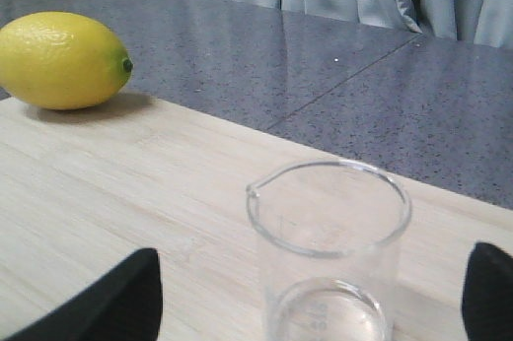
Lining my fingers up with the yellow lemon takes a sideways move of 15.2 cm left.
The gripper's remaining advance to be level with the yellow lemon is 19.7 cm.
